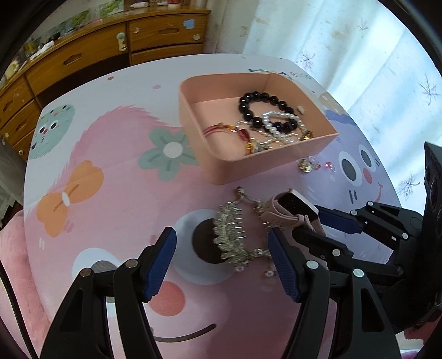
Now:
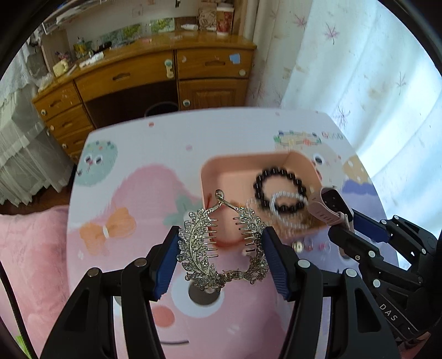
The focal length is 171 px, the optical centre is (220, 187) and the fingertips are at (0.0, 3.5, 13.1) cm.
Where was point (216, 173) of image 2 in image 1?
[193, 102]
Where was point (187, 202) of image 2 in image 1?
[166, 134]
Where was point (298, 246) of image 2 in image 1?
[306, 165]
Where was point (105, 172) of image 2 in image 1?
[62, 133]
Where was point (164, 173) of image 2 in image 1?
[132, 113]
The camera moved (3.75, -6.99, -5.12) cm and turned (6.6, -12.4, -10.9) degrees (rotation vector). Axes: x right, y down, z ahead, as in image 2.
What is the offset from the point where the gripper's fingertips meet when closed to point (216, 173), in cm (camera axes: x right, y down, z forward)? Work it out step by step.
Same point in image 1: (193, 102)
Lens distortion: too large to triangulate
Depth by eye ≈ 27.1 cm
Right of the camera = (x - centre x) × depth / focal length = (216 - 220) × 27.1 / 171 = -0.6 cm
Down from the camera = (y - centre y) × depth / focal length = (173 - 187) × 27.1 / 171 = -2.2 cm
From the fingertips = (right, down, depth) - fingertips = (-0.6, -2.2, 27.1) - (0.0, 3.5, 13.1) = (-0.6, -5.7, 14.0) cm
Between the fingers? no
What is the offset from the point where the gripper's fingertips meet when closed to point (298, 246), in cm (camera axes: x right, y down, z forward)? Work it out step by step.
Same point in image 1: (306, 165)
Lens distortion: large, but it has little effect on this depth
Corrected for the turn = (306, 165) rotated by (-6.6, 12.4, 10.9) degrees = (360, 206)
Shift in x = 360 - 298 = 62 px
Pixels from centre = 360 - 220 = 140 px
Depth = (focal length × move right - pixels from centre × move ahead) / shift = (171 × 3.75 - 140 × (-5.12)) / 62 = (641.25 - (-716.8)) / 62 = 1358.05 / 62 = 21.9 cm
Right of the camera ≈ 11.5 cm
Down from the camera ≈ 8.7 cm
From the fingertips = (right, down, depth) - fingertips = (11.5, 8.7, 21.9) - (0.0, 3.5, 13.1) = (11.5, 5.2, 8.8) cm
Between the fingers? no
